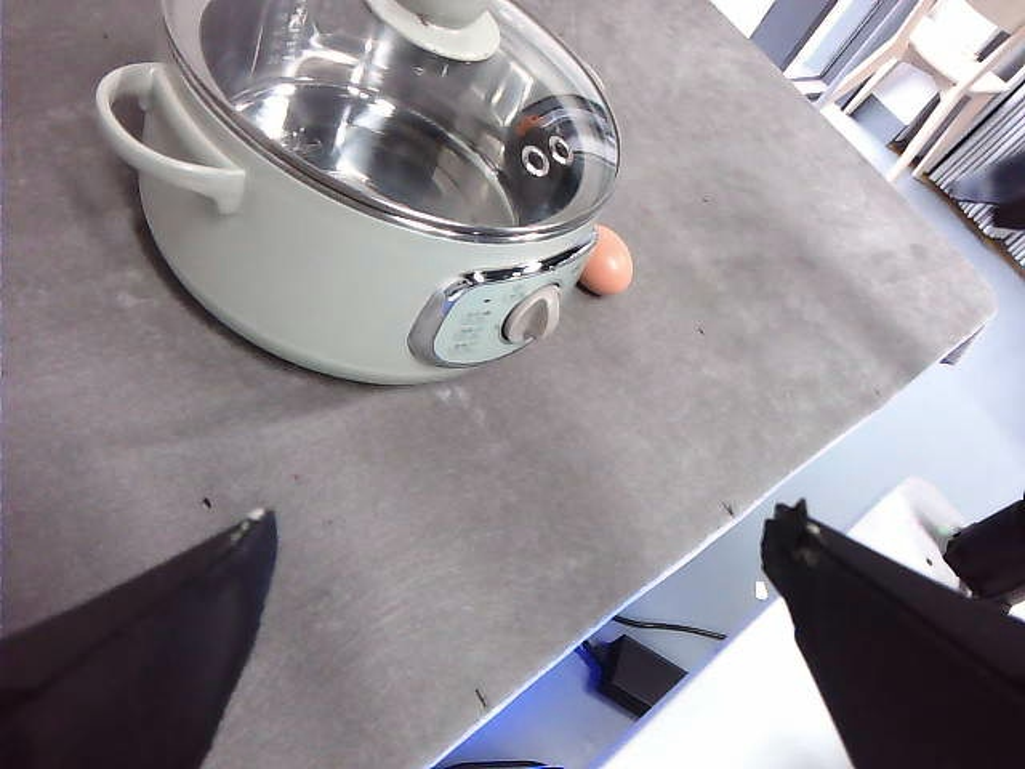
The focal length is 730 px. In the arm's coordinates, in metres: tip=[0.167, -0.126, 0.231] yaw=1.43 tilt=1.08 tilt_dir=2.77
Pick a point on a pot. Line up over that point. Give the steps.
Pot: at (314, 231)
Where the gripper would land: below the image
Gap right in the image ≈ -0.050 m
Gap up in the image ≈ 0.189 m
Image right, in the arm's axes = (cos(yaw), sin(yaw)) = (cos(1.43), sin(1.43)) = (0.140, 0.990)
Image up, in the arm's axes = (-sin(yaw), cos(yaw)) = (-0.990, 0.140)
Move = gap right × image right + gap up × image up = -0.050 × (0.140, 0.990) + 0.189 × (-0.990, 0.140) = (-0.194, -0.023) m
Target = tip + move = (0.167, -0.126) + (-0.194, -0.023) = (-0.027, -0.149) m
Distance to move = √((-0.194)² + (-0.023)²) = 0.195 m
Lined up before the move (within 0.02 m)? 0.195 ≥ 0.02, so no
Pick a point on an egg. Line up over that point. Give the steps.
Egg: at (606, 273)
Where the gripper would land: below the image
Gap right in the image ≈ 0.153 m
Gap up in the image ≈ 0.338 m
Image right, in the arm's axes = (cos(yaw), sin(yaw)) = (cos(1.43), sin(1.43)) = (0.140, 0.990)
Image up, in the arm's axes = (-sin(yaw), cos(yaw)) = (-0.990, 0.140)
Move = gap right × image right + gap up × image up = 0.153 × (0.140, 0.990) + 0.338 × (-0.990, 0.140) = (-0.313, 0.199) m
Target = tip + move = (0.167, -0.126) + (-0.313, 0.199) = (-0.146, 0.073) m
Distance to move = √((-0.313)² + 0.199²) = 0.371 m
Lined up before the move (within 0.02 m)? 0.371 ≥ 0.02, so no
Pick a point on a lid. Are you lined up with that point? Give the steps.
Lid: at (457, 124)
Where the gripper would land: below the image
Gap right in the image ≈ 0.019 m
Gap up in the image ≈ 0.378 m
Image right, in the arm's axes = (cos(yaw), sin(yaw)) = (cos(1.43), sin(1.43)) = (0.140, 0.990)
Image up, in the arm's axes = (-sin(yaw), cos(yaw)) = (-0.990, 0.140)
Move = gap right × image right + gap up × image up = 0.019 × (0.140, 0.990) + 0.378 × (-0.990, 0.140) = (-0.372, 0.072) m
Target = tip + move = (0.167, -0.126) + (-0.372, 0.072) = (-0.205, -0.054) m
Distance to move = √((-0.372)² + 0.072²) = 0.379 m
Lined up (within 0.02 m)? 0.379 ≥ 0.02, so no
